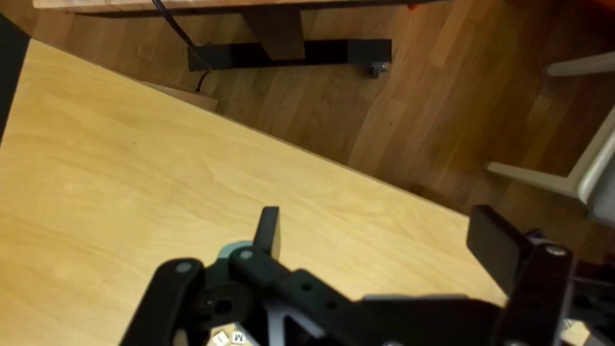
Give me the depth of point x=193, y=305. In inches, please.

3.8 in

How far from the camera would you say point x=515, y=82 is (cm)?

118.4 cm

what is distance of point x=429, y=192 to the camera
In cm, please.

124.2 cm

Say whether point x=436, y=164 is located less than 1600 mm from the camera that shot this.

yes

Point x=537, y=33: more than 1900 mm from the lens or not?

no

